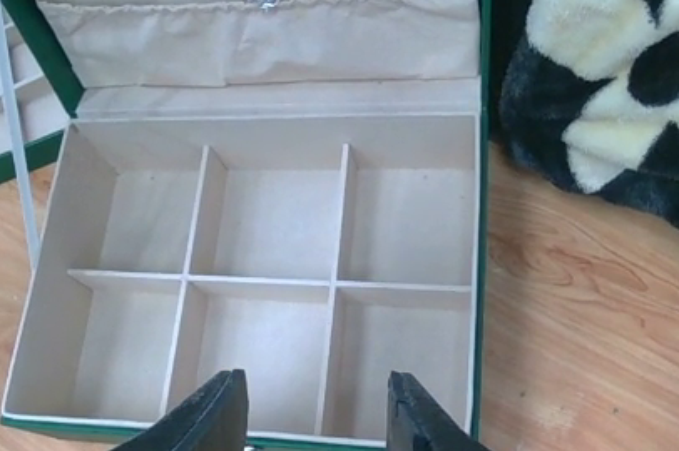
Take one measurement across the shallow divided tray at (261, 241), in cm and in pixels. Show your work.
Actual size ~ 23.0 cm
Edges: (35, 271), (475, 282)
Size in pixels = sqrt((475 - 35)**2 + (282 - 271)**2) = 440 px
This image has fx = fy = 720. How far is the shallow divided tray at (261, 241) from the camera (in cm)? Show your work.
Depth = focal length * actual size / size in pixels = 720 * 23.0 / 440 = 37.6 cm
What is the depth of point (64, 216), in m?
0.39
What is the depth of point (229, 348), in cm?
39.5
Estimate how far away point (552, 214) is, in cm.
39.3
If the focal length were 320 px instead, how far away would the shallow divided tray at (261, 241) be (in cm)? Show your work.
Depth = focal length * actual size / size in pixels = 320 * 23.0 / 440 = 16.7 cm
